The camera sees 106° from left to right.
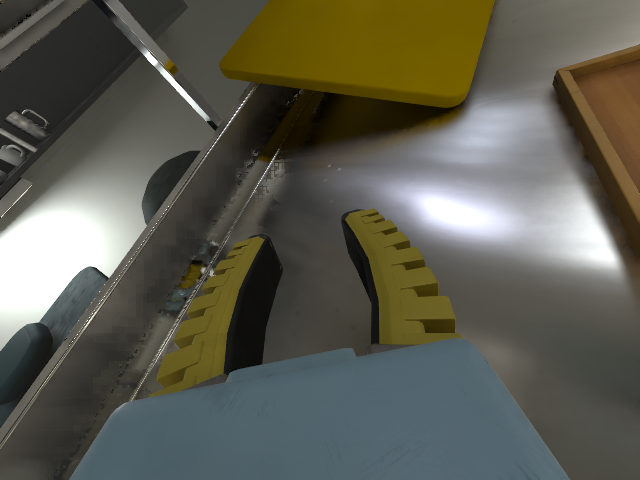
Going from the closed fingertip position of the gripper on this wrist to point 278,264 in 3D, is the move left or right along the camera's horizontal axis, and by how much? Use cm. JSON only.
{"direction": "left", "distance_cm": 1.9}

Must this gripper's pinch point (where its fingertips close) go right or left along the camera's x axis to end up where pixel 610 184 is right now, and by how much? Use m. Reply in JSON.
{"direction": "right", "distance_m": 0.231}

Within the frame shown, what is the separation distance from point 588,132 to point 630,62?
101 millimetres

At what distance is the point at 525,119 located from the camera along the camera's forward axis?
0.255 metres

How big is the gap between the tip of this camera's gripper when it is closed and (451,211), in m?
0.176

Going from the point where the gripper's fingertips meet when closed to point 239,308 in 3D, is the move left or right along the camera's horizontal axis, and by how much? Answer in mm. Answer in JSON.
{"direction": "left", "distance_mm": 25}

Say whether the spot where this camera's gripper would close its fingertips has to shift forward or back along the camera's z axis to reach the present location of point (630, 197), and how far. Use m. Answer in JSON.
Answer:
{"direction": "forward", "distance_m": 0.030}

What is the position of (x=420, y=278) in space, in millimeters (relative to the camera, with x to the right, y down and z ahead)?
(32, 12, 76)

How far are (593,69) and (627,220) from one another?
0.574 feet

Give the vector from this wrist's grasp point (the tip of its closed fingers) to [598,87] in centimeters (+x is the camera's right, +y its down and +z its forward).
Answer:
(27.2, -15.1, 8.9)

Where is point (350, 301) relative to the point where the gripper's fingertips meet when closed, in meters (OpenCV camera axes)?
(0.037, 0.058, 0.104)

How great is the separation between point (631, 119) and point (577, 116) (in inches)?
1.36

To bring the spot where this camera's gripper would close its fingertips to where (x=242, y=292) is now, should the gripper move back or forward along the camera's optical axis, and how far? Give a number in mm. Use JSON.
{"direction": "back", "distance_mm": 42}

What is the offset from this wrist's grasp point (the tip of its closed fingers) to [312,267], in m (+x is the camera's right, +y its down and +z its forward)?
(-0.003, 0.028, 0.145)

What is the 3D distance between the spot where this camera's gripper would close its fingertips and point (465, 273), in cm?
15.2

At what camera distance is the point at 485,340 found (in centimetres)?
18.2

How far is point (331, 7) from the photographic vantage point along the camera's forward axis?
1.345 ft

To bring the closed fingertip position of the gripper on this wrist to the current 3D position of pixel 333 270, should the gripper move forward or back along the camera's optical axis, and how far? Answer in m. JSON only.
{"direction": "forward", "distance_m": 0.130}

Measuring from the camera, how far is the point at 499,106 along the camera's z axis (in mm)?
277

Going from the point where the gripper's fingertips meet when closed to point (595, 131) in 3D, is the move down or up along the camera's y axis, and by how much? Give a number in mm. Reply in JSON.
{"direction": "up", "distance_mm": 96}
